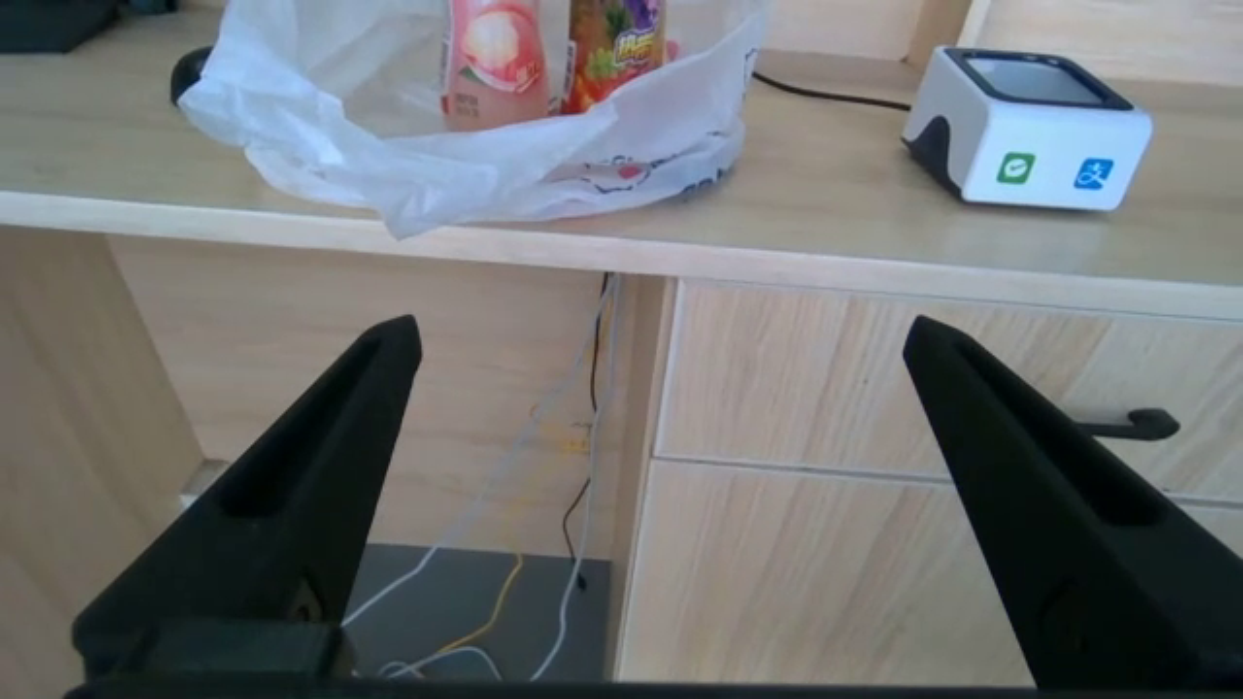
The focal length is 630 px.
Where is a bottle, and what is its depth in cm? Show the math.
Location: (494, 47)
Edges: (445, 66), (546, 66)
Span in pixels = 546 - 445 = 101 px
Actual span ≈ 6.3 cm
Depth = focal length · actual span / span in pixels = 630 · 6.3 / 101 = 39.3 cm
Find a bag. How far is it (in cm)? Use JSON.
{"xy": [546, 166], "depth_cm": 31.8}
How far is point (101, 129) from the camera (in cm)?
44.1
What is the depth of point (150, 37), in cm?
61.2
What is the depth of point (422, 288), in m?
0.926
